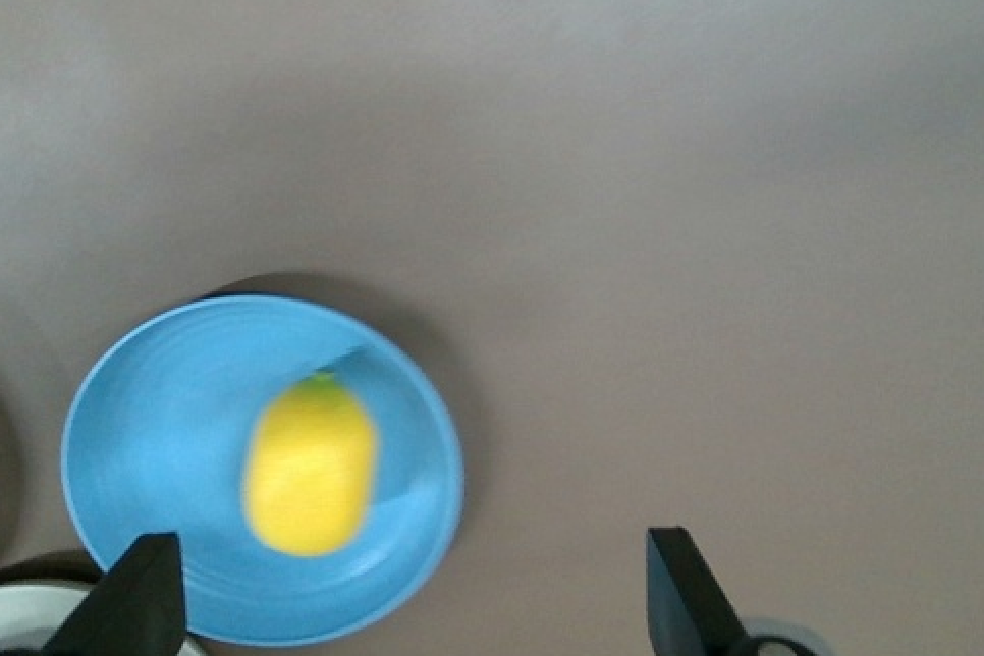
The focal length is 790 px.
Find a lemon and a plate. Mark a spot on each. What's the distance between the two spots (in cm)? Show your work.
Lemon: pixel (312, 455), depth ≈ 36.0 cm
Plate: pixel (168, 408), depth ≈ 40.4 cm
Difference in the image plane ≈ 8.4 cm
Depth difference = 40.4 − 36.0 = 4.4 cm
Total distance = √(difference in the image plane² + depth difference²) = √(8.4² + 4.4²) = 9.5 cm
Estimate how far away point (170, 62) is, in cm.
37.1
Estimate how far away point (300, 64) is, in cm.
37.1
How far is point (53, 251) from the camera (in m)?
0.395
